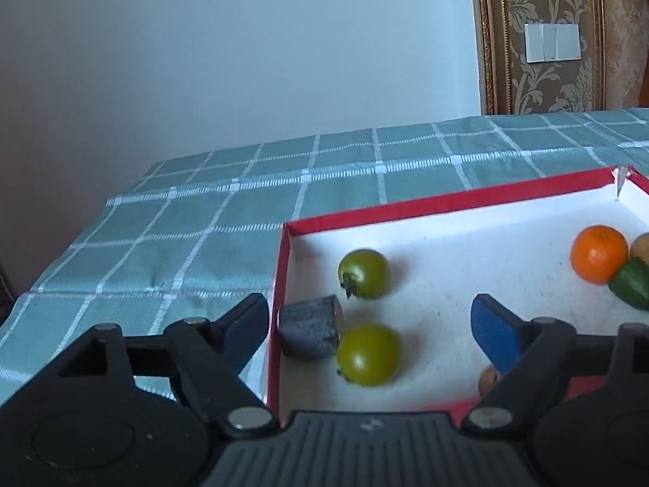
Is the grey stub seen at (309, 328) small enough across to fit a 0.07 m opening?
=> yep
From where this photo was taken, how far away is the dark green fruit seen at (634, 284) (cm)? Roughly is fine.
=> It's 22 cm away.
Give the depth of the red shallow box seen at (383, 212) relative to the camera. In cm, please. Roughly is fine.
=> 33 cm.
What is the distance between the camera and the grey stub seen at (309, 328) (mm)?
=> Its depth is about 216 mm.
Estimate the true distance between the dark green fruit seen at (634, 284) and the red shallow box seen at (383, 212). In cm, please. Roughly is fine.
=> Roughly 20 cm.
